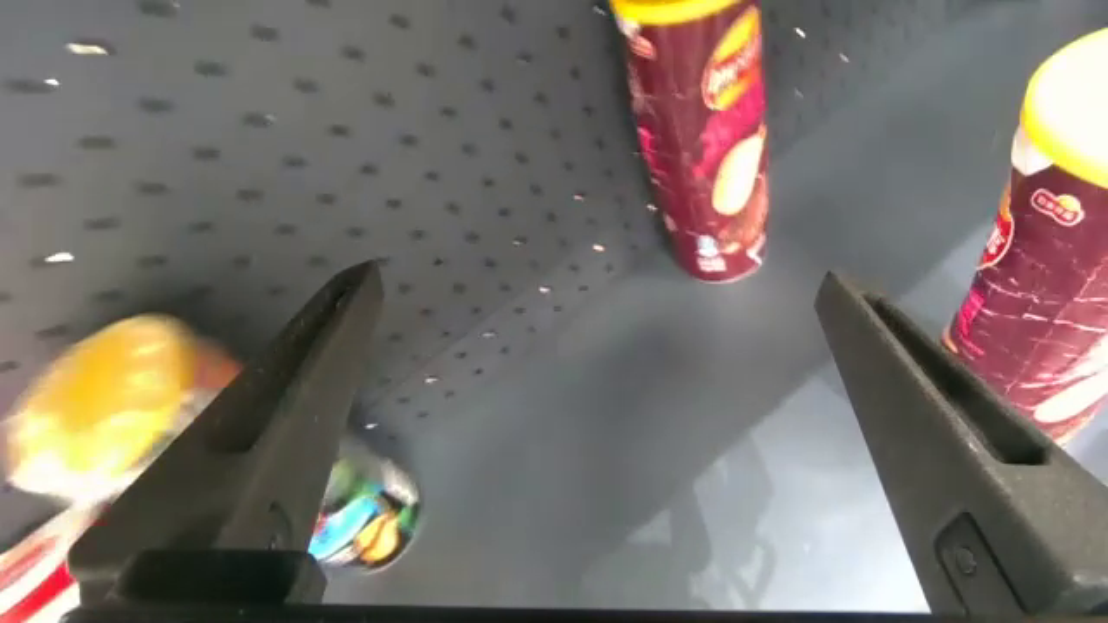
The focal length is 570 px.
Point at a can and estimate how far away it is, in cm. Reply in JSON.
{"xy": [695, 37], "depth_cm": 25.9}
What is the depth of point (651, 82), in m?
0.284
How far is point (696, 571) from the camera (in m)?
0.306
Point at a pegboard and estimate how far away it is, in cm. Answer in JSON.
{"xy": [255, 141], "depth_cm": 24.2}
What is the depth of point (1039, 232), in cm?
16.0
